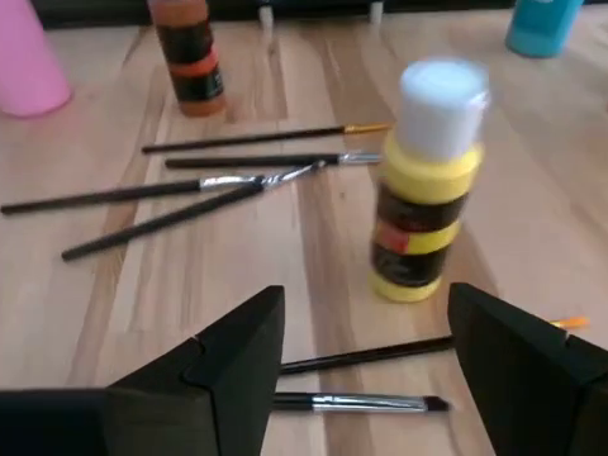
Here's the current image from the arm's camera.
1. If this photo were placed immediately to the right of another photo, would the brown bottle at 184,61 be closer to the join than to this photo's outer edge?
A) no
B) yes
B) yes
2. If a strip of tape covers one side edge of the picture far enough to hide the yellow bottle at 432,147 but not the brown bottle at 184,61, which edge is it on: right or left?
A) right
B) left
A) right
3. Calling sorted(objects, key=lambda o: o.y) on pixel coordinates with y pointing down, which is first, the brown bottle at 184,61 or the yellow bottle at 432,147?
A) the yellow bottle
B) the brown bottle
B) the brown bottle
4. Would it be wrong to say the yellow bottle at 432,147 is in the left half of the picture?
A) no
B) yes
B) yes
